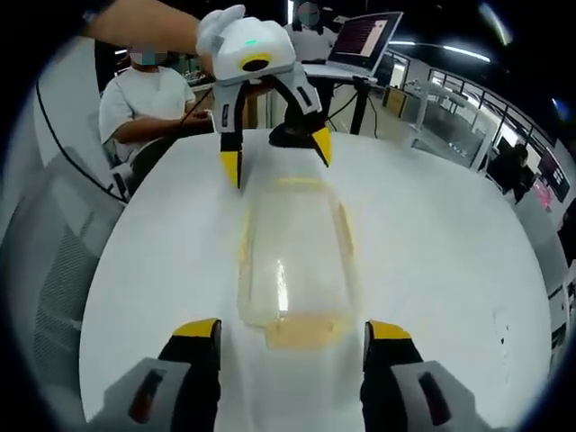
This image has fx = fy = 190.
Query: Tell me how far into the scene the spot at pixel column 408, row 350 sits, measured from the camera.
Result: 0.061 m.
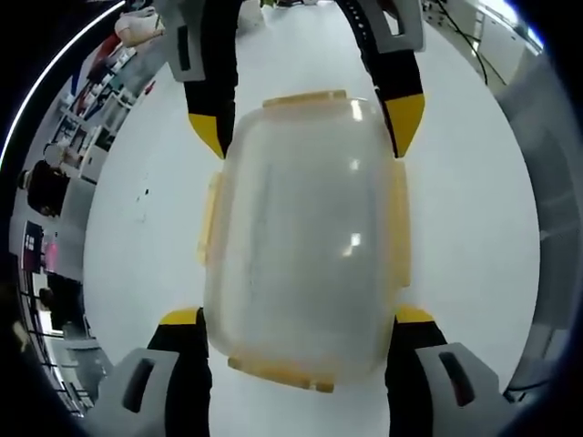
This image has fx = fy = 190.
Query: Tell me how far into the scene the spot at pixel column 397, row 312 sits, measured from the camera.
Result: 0.084 m.
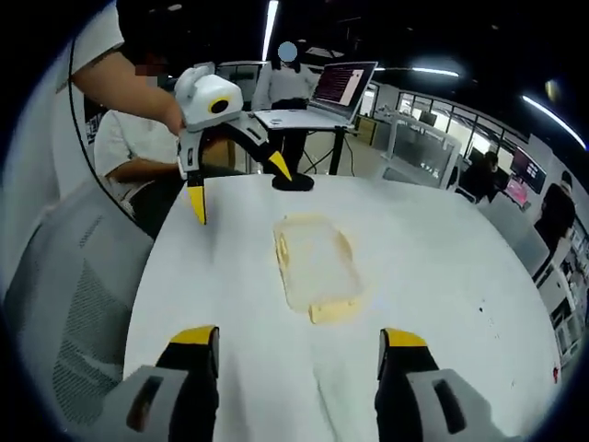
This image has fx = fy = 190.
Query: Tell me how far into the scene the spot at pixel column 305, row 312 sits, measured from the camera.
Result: 0.231 m.
